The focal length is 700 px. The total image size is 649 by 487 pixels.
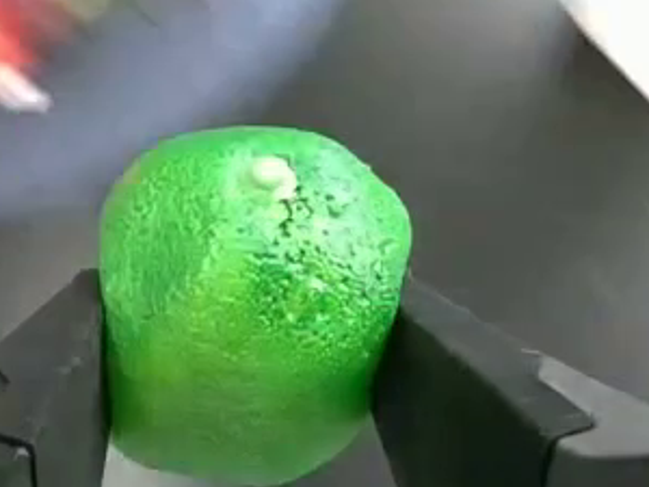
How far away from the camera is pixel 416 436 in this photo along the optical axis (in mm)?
91

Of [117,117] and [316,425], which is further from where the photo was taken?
[117,117]

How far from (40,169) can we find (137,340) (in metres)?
0.218

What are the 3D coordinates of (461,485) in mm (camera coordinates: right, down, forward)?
(14, 26, 81)

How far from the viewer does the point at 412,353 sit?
9.0 cm

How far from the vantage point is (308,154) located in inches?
3.59

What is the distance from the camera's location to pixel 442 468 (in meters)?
0.085

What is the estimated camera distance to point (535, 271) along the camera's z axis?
0.280m

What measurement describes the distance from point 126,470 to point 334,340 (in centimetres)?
18.3

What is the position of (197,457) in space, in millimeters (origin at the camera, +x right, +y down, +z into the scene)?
(-16, 27, 90)

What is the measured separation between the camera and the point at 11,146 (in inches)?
10.93

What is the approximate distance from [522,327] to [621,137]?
9.2cm

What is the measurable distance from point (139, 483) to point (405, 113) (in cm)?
17.8

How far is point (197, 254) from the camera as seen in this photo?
0.082 m

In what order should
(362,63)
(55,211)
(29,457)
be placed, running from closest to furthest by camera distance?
(29,457), (55,211), (362,63)

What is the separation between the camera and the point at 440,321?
0.090m

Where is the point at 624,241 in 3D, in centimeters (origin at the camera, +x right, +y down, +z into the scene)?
(10.9, -0.2, 28.7)

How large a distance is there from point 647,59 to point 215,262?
0.878 feet

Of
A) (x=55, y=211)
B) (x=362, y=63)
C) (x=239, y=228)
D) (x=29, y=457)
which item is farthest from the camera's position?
(x=362, y=63)

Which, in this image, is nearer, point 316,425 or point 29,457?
point 29,457

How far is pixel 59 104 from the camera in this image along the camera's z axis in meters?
0.286

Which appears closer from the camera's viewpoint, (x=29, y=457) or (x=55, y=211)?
(x=29, y=457)
